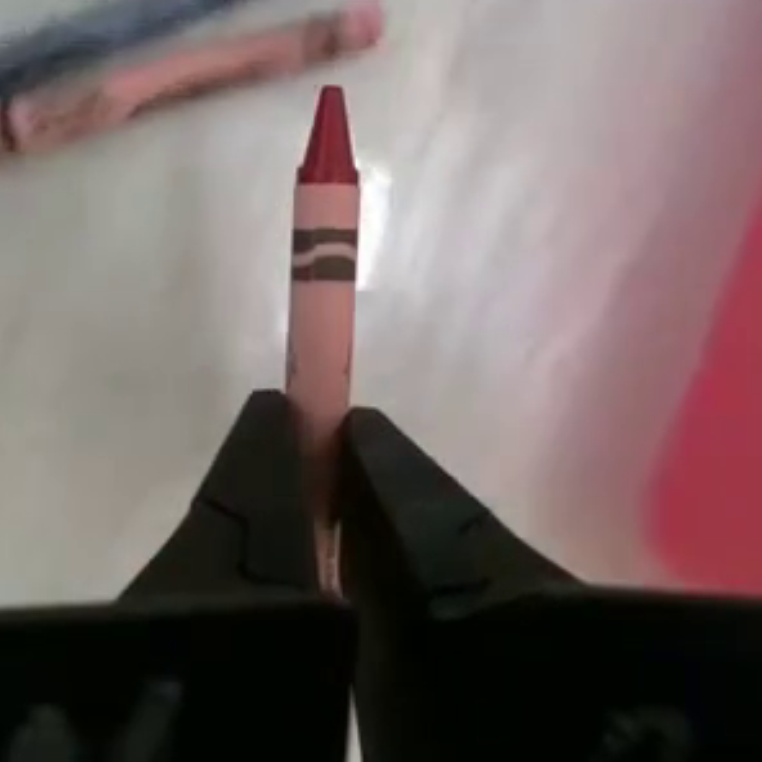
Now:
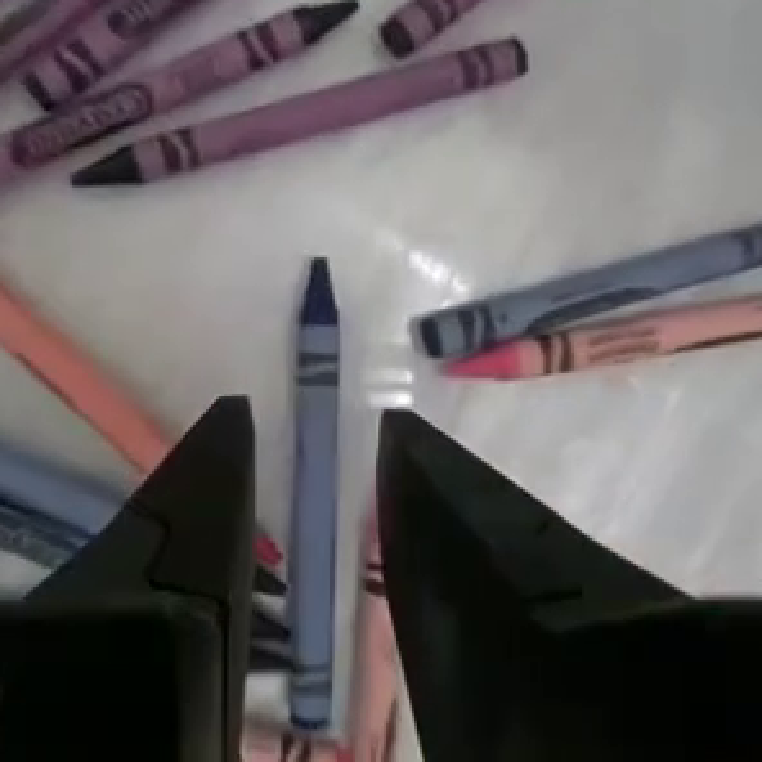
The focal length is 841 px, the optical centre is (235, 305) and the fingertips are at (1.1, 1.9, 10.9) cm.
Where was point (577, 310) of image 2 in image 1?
[13, 75]
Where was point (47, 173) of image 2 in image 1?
out of view
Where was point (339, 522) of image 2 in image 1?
out of view
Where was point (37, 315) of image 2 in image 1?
out of view
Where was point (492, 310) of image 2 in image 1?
out of view
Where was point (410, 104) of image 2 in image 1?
out of view
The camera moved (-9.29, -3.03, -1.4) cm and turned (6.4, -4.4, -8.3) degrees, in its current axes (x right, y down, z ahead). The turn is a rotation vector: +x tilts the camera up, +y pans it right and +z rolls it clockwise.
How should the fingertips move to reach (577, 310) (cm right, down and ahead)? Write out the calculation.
Same point in image 1: (13, 75)
Lens distortion: small
Without the rotation = (13, 75) rotated by (-6.4, 4.4, 8.3) degrees = (113, 152)
Shift in x = 113 - 577 = -464 px
Pixels from centre = 113 - 235 = -122 px
Depth = (focal length * move right - pixels from centre * move ahead) / shift = (841 * (-9.29) - (-122) * (-1.4)) / (-464) = (-7812.89 - 170.8) / (-464) = -7983.69 / (-464) = 17.2 cm
Right of the camera = (x - centre x) * depth / focal length = (577 - 235) * 17.2 / 841 = 7.0 cm
Down from the camera = (y - centre y) * depth / focal length = (310 - 305) * 17.2 / 841 = 0.1 cm
Offset = (right, down, depth) - fingertips = (7.0, 0.1, 17.2) - (1.1, 1.9, 10.9) = (5.9, -1.8, 6.3) cm
Between the fingers? no
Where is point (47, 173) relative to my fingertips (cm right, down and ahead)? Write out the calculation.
Same point in image 1: out of view, so can't triangulate
Estimated depth ~ 16.6 cm
Right of the camera = (x - centre x) * depth / focal length = (47 - 235) * 16.6 / 841 = -3.7 cm
Down from the camera = (y - centre y) * depth / focal length = (173 - 305) * 16.6 / 841 = -2.6 cm
Offset = (right, down, depth) - fingertips = (-3.7, -2.6, 16.6) - (1.1, 1.9, 10.9) = (-4.8, -4.5, 5.7) cm
Between the fingers? no
